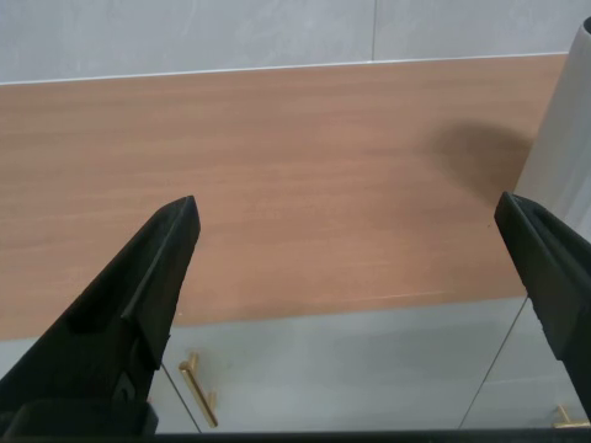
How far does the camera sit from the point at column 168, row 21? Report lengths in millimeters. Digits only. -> 729
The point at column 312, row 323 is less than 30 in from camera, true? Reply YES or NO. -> YES
